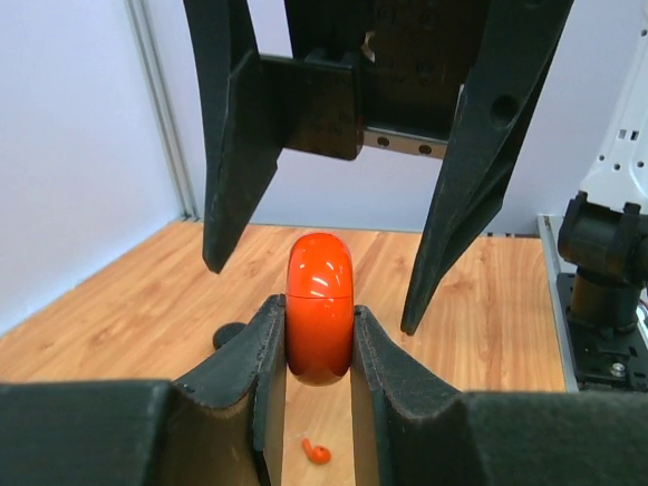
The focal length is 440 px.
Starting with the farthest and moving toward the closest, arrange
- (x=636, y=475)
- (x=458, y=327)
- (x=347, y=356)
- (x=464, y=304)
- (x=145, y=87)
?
(x=145, y=87) > (x=464, y=304) > (x=458, y=327) > (x=347, y=356) > (x=636, y=475)

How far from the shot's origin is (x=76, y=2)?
721 millimetres

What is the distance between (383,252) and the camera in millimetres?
704

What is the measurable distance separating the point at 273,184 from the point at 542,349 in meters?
0.61

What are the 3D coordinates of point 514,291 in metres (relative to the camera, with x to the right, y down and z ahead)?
(0.250, 0.064, 0.567)

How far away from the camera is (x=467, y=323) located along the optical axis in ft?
1.70

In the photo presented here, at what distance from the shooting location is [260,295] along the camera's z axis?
2.048ft

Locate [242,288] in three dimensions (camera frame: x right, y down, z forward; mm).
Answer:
(-121, 68, 649)

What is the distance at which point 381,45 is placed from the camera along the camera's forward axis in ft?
0.54

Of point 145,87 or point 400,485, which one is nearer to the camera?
point 400,485

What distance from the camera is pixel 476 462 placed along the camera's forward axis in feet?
0.12

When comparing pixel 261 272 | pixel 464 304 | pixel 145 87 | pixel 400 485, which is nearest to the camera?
pixel 400 485

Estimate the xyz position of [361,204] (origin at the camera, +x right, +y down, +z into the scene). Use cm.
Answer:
(7.5, -7.6, 87.0)

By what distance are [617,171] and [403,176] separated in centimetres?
43.5

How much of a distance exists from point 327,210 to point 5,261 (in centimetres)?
55.5

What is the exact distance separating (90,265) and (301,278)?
767 mm

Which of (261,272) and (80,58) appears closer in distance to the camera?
(261,272)

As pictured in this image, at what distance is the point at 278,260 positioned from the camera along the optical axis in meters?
0.72

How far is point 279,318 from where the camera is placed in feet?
0.40

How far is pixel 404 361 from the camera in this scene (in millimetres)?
91

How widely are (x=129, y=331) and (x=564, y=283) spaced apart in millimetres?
575

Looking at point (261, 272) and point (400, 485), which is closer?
point (400, 485)

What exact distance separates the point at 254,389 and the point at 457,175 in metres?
0.10
